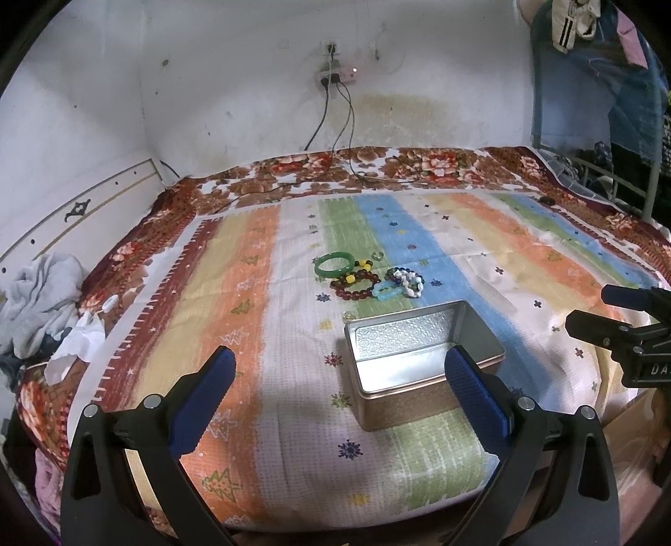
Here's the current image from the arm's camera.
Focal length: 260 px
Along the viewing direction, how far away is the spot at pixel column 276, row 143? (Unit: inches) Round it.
About 42 inches.
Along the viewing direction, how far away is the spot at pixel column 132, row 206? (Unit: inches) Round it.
About 31 inches.
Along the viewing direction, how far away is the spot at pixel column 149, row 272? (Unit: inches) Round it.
About 20 inches.
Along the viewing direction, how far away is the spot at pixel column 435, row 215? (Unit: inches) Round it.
About 25 inches.
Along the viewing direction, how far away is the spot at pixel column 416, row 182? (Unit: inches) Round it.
About 35 inches.
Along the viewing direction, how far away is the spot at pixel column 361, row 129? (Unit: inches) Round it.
About 42 inches.
